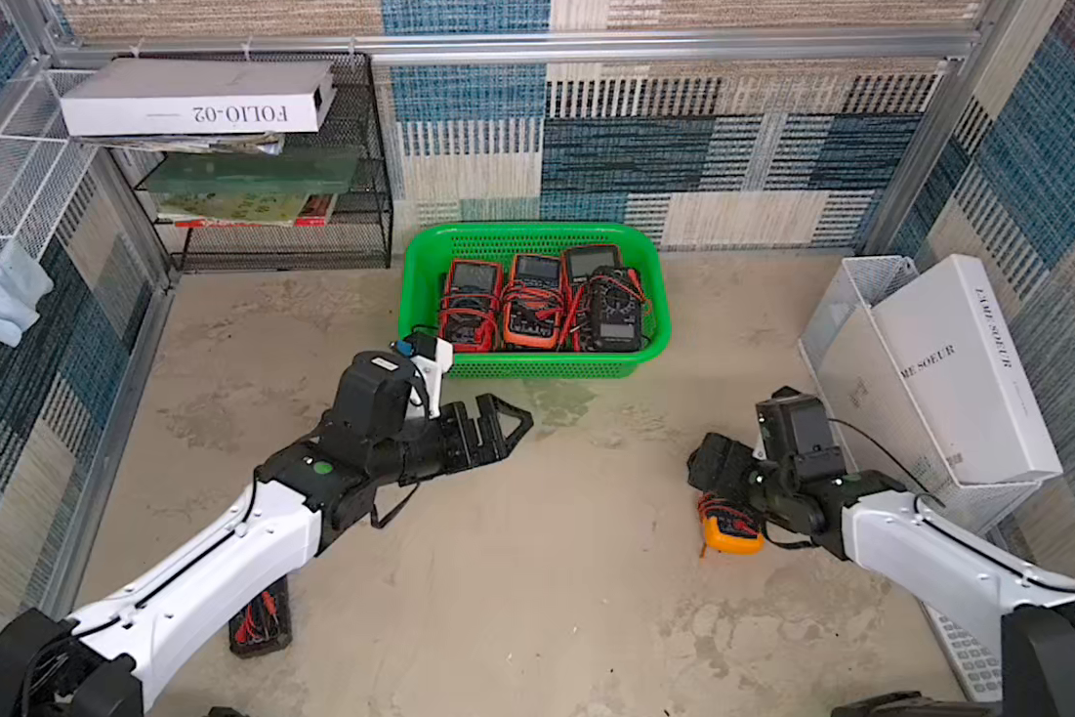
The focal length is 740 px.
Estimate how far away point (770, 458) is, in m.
0.75
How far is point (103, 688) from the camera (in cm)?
41.1
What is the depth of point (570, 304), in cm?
105.8
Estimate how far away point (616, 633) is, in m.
0.86
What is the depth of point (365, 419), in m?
0.62
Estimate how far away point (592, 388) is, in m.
1.07
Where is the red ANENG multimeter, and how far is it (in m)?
(585, 262), 1.085 m
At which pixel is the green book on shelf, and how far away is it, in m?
(217, 186), 0.955 m
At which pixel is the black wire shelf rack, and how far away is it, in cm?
(365, 225), 103.4 cm
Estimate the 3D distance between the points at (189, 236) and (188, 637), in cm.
81.4
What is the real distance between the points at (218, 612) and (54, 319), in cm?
65.0
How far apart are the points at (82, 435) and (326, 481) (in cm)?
61.8
